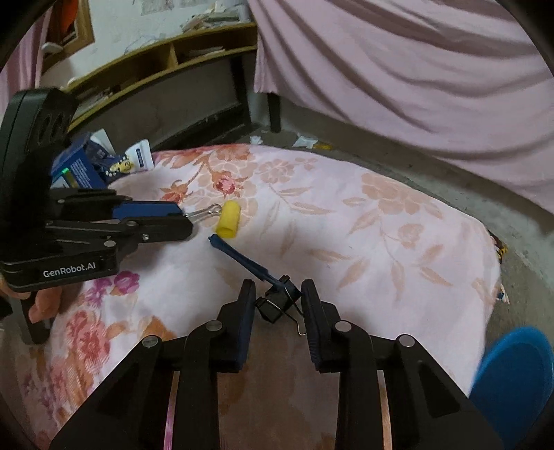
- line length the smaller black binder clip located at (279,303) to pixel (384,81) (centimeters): 82.5
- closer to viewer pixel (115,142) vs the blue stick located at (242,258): blue stick located at (242,258)
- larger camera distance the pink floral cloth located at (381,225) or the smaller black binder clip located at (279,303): pink floral cloth
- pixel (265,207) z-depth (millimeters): 169
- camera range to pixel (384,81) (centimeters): 55.0
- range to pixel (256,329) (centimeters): 11.0
